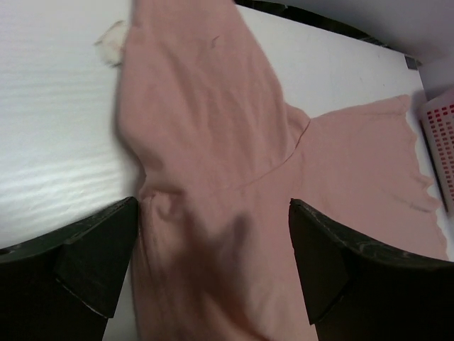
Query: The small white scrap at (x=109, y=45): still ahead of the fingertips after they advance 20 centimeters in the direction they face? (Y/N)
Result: N
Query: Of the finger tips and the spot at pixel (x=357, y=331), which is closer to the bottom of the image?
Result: The spot at pixel (x=357, y=331) is closer to the bottom edge than the finger tips.
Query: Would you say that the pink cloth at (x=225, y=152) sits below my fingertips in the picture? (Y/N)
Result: N.
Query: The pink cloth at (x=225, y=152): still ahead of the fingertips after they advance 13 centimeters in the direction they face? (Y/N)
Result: N
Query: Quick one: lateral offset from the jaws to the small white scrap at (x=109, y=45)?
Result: Probably 0.061 meters to the left.
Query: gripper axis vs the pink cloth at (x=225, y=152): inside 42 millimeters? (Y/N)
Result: Y
